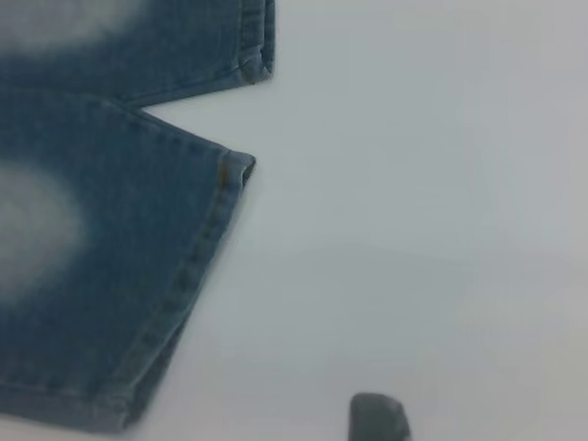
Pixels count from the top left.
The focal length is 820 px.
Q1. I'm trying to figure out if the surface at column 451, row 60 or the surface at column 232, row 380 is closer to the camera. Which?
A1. surface at column 232, row 380

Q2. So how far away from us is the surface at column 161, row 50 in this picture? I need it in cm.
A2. 55.9

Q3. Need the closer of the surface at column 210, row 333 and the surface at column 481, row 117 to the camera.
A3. surface at column 210, row 333

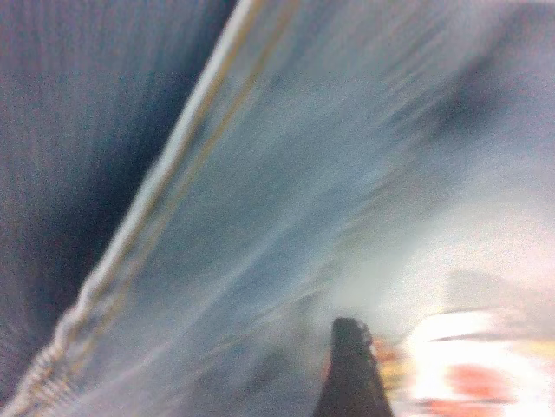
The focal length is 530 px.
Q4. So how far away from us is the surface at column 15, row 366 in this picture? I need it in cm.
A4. 34.3

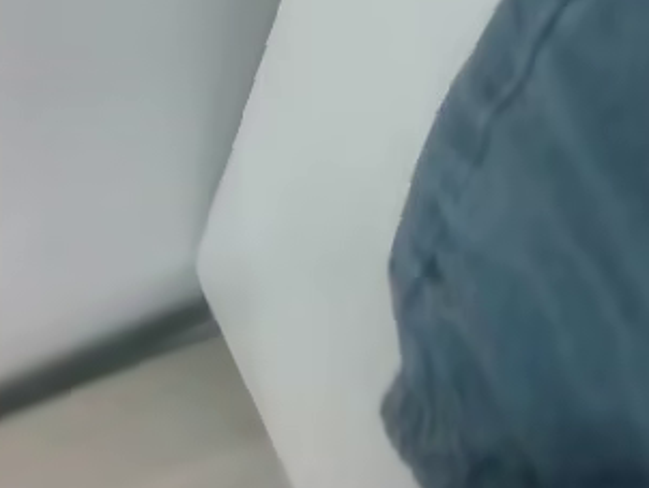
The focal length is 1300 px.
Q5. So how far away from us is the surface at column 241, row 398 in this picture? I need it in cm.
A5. 103.3

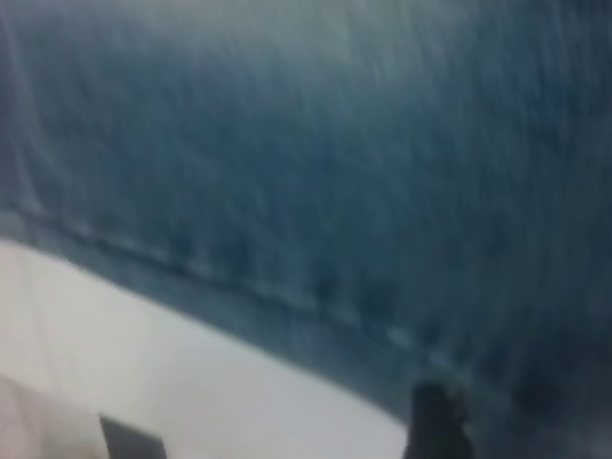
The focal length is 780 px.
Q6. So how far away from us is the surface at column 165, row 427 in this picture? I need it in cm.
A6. 27.7

